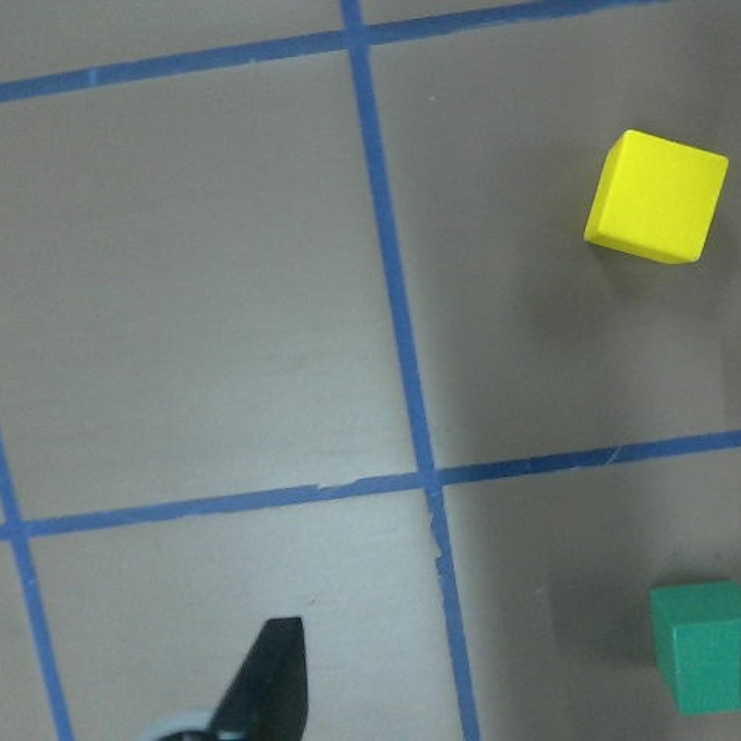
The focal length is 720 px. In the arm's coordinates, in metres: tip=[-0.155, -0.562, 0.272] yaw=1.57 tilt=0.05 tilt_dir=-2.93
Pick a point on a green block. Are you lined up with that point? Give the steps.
Green block: pixel (697, 616)
Where the gripper would land: (493, 450)
Gap right in the image ≈ 0.101 m
Gap up in the image ≈ -0.081 m
Image right, in the arm's axes = (cos(yaw), sin(yaw)) = (cos(1.57), sin(1.57)) = (0.001, 1.000)
Image up, in the arm's axes = (-sin(yaw), cos(yaw)) = (-1.000, 0.001)
Move = gap right · image right + gap up · image up = 0.101 · (0.001, 1.000) + (-0.081) · (-1.000, 0.001) = (0.081, 0.101) m
Goal = tip + move = (-0.155, -0.562) + (0.081, 0.101) = (-0.074, -0.461) m
Distance to move = √(0.081² + 0.101²) = 0.129 m
Lined up (within 0.02 m)? 0.129 ≥ 0.02, so no
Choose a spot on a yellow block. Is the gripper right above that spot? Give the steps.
Yellow block: pixel (659, 189)
Where the gripper would land: (493, 450)
Gap right in the image ≈ 0.077 m
Gap up in the image ≈ 0.129 m
Image right, in the arm's axes = (cos(yaw), sin(yaw)) = (cos(1.57), sin(1.57)) = (0.001, 1.000)
Image up, in the arm's axes = (-sin(yaw), cos(yaw)) = (-1.000, 0.001)
Move = gap right · image right + gap up · image up = 0.077 · (0.001, 1.000) + 0.129 · (-1.000, 0.001) = (-0.129, 0.077) m
Goal = tip + move = (-0.155, -0.562) + (-0.129, 0.077) = (-0.284, -0.485) m
Distance to move = √((-0.129)² + 0.077²) = 0.150 m
Lined up (within 0.02 m)? 0.150 ≥ 0.02, so no
